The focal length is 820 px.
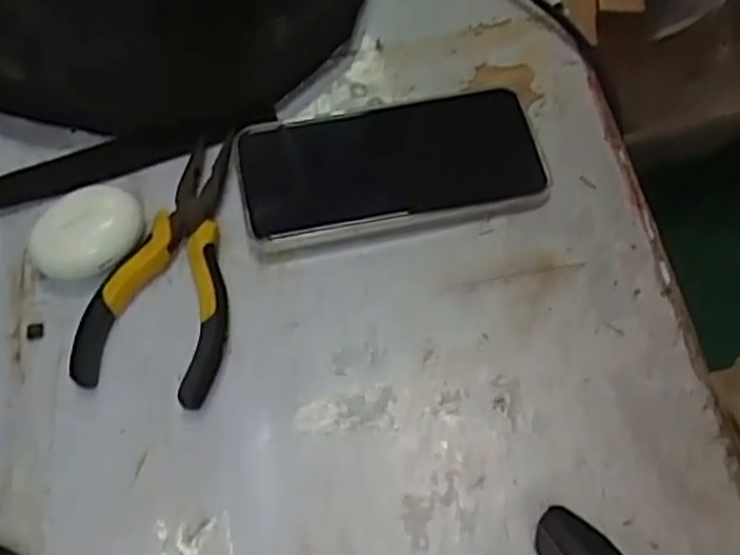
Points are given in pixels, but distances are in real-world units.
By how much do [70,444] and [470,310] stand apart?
0.674 feet

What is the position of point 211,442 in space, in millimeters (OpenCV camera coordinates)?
(-74, 77, 380)

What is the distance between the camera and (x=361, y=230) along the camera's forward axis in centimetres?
42.9

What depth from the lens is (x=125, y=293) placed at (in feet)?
1.345

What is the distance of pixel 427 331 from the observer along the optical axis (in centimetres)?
41.2

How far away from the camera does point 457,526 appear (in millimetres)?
365

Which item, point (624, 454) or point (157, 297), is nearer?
point (624, 454)

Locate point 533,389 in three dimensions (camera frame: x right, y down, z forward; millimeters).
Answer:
(79, 54, 396)

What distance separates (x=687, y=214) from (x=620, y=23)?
36.5 centimetres

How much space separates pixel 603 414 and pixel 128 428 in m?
0.226

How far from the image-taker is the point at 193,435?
38.5 centimetres

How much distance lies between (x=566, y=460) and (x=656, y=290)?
105 mm

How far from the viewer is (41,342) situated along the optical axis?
41.1 centimetres

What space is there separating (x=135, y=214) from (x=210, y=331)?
8.4 cm

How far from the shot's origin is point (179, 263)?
0.428m

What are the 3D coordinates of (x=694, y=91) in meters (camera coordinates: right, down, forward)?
(0.523, -0.301, 1.329)

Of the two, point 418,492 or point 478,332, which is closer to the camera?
point 418,492

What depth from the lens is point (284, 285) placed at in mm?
431

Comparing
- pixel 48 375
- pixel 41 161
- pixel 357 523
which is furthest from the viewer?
pixel 41 161

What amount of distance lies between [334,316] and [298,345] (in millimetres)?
25

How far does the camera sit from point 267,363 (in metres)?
0.402

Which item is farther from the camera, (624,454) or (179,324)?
(179,324)

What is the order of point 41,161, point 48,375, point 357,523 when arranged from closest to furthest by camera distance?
point 357,523 < point 48,375 < point 41,161
